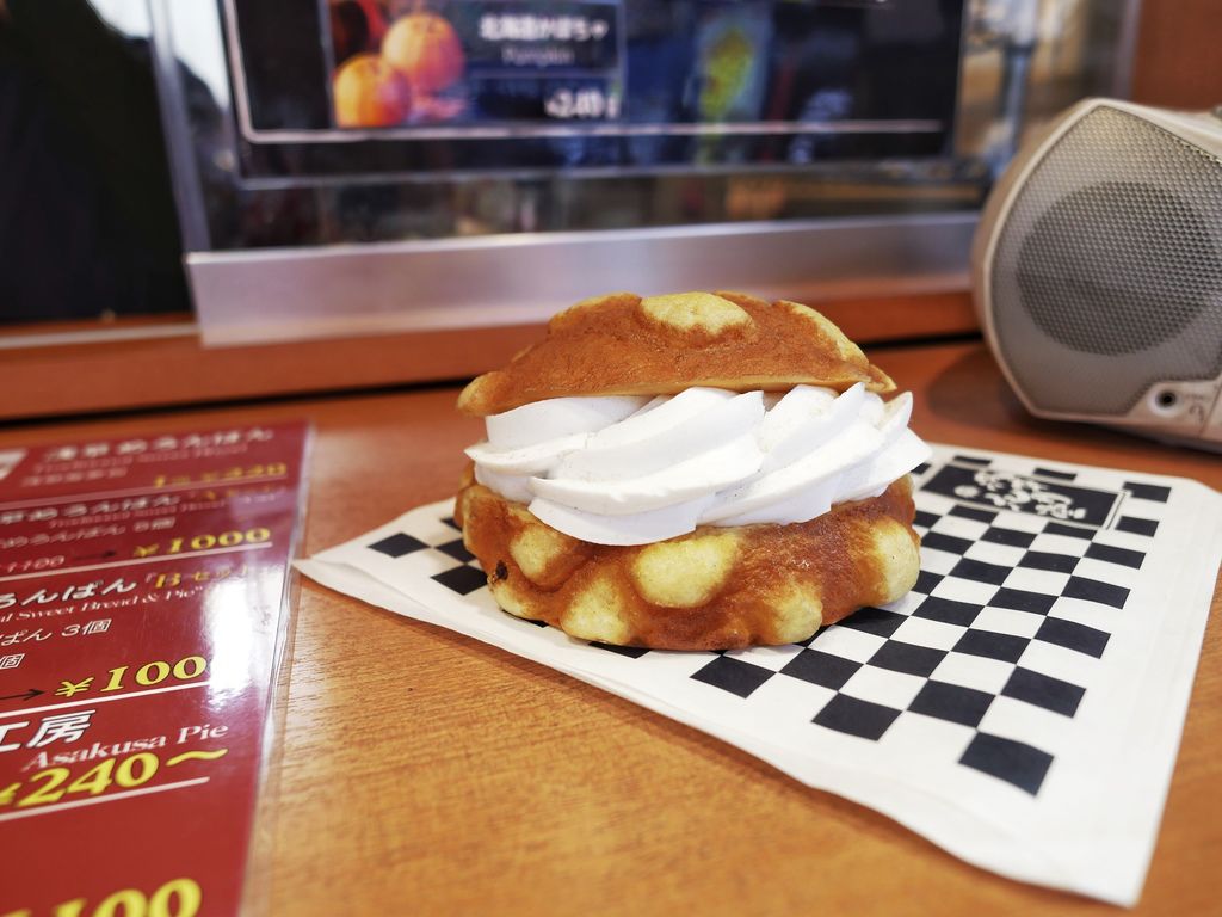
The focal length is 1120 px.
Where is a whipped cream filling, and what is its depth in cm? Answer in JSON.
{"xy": [695, 457], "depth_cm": 23.8}
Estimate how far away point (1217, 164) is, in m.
0.307
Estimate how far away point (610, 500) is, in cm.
23.3
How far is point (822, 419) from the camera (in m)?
0.242
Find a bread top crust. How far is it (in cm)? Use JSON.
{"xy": [674, 350], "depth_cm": 24.6}
